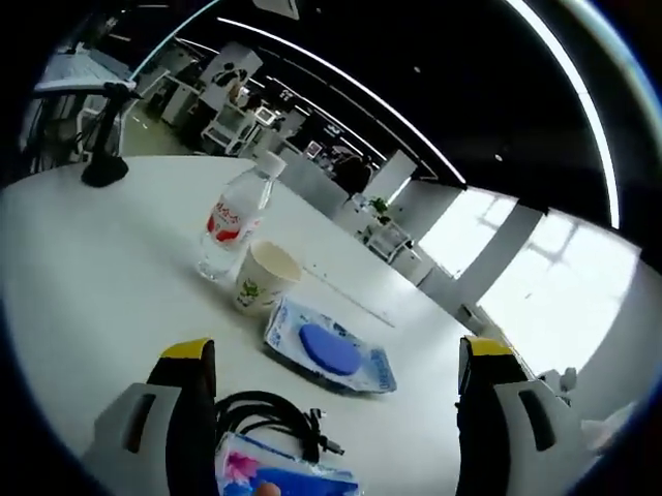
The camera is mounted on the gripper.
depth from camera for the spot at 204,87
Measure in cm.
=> 219cm
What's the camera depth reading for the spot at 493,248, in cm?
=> 264cm
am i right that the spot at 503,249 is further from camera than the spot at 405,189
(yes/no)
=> no
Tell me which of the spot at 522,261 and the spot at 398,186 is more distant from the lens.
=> the spot at 398,186
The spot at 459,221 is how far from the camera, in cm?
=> 369cm
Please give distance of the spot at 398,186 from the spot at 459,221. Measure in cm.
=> 232cm
